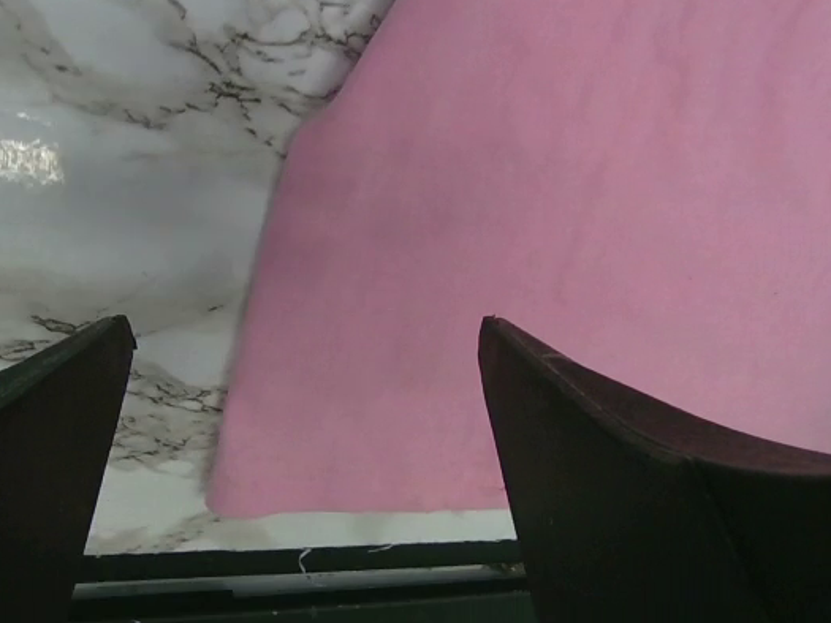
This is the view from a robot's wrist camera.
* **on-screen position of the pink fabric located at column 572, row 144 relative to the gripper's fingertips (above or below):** above
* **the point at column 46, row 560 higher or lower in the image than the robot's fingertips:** lower
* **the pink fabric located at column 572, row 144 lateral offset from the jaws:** right by 8.8 cm
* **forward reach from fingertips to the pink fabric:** 8.1 cm
